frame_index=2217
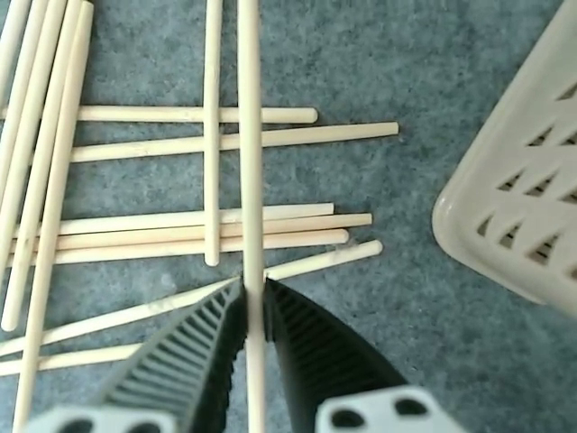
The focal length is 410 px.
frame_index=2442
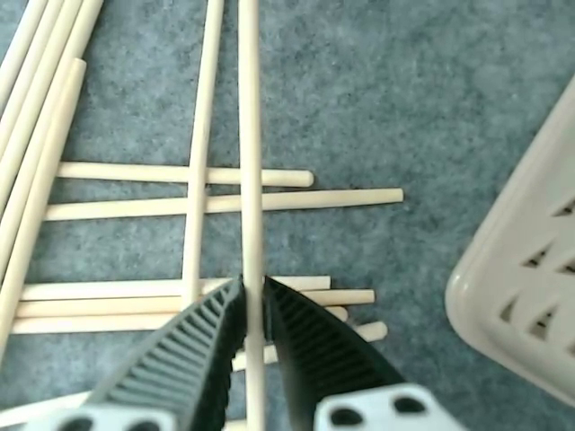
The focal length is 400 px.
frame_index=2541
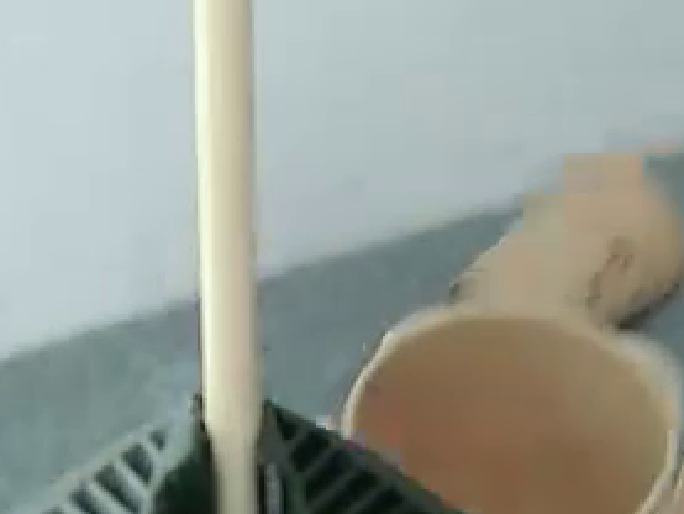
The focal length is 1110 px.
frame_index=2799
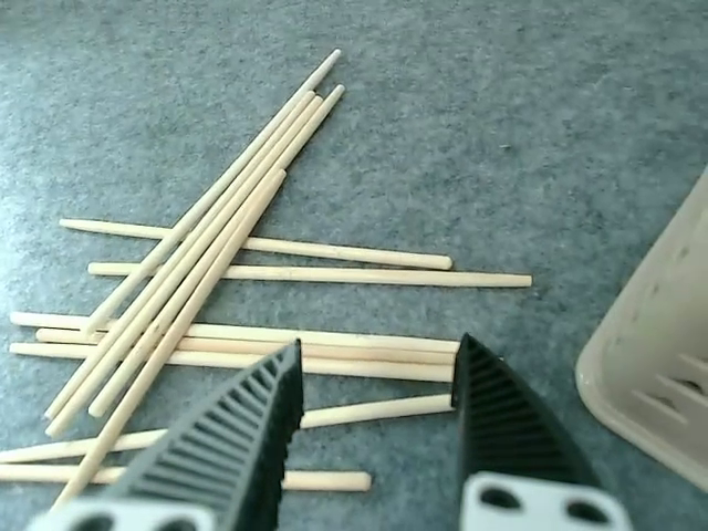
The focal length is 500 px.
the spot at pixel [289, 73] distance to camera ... 28 centimetres
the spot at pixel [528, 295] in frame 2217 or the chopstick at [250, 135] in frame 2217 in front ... The chopstick at [250, 135] in frame 2217
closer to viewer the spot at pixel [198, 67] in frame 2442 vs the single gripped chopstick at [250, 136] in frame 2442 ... The single gripped chopstick at [250, 136] in frame 2442
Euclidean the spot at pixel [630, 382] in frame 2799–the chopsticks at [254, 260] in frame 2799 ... 15 centimetres
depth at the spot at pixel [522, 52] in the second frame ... 14 centimetres
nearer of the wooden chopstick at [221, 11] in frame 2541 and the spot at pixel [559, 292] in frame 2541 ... The wooden chopstick at [221, 11] in frame 2541
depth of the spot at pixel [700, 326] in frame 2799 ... 11 centimetres
